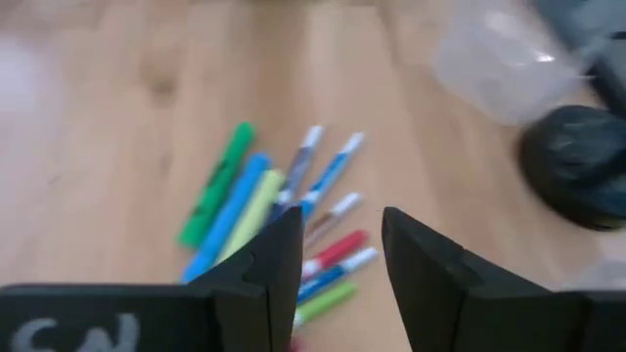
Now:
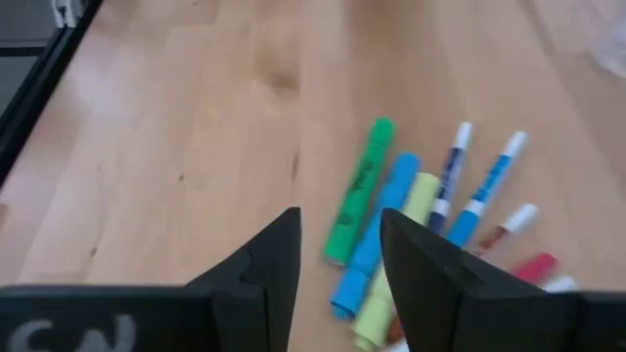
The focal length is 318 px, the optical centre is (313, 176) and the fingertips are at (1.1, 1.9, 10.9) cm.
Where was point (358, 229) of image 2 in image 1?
[209, 219]
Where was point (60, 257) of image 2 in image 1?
out of view
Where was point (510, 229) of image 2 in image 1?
[335, 213]
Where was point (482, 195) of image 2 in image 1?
[319, 186]
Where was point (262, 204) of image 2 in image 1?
[131, 200]
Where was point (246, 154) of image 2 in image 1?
[121, 154]
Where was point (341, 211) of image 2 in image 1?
[197, 204]
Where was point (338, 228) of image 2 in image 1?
[193, 218]
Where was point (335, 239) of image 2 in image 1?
[189, 227]
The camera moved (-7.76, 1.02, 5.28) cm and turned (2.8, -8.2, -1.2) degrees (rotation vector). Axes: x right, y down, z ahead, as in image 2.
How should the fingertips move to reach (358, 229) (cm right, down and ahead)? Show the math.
Same point in image 1: (209, 219)
Lens distortion: small
With the camera's turn undone = (209, 219) rotated by (-2.8, 8.2, 1.2) degrees = (256, 231)
Disparity in x = 256 - 358 = -102 px
Pixels from centre = 256 - 313 = -57 px
Depth = (focal length * move right - pixels from centre * move ahead) / disparity = (318 * (-7.76) - (-57) * 5.28) / (-102) = (-2467.68 - (-300.96)) / (-102) = -2166.72 / (-102) = 21.2 cm
Right of the camera = (x - centre x) * depth / focal length = (358 - 313) * 21.2 / 318 = 3.0 cm
Down from the camera = (y - centre y) * depth / focal length = (229 - 176) * 21.2 / 318 = 3.5 cm
From the fingertips = (right, down, depth) - fingertips = (3.0, 3.5, 21.2) - (1.1, 1.9, 10.9) = (1.9, 1.6, 10.3) cm
Between the fingers? no
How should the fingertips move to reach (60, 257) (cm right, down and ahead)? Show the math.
Same point in image 1: out of view, so can't triangulate
Depth by eye ~ 21.7 cm
Right of the camera ~ -17.6 cm
Down from the camera ~ 5.6 cm
From the fingertips = (right, down, depth) - fingertips = (-17.6, 5.6, 21.7) - (1.1, 1.9, 10.9) = (-18.7, 3.7, 10.8) cm
Between the fingers? no
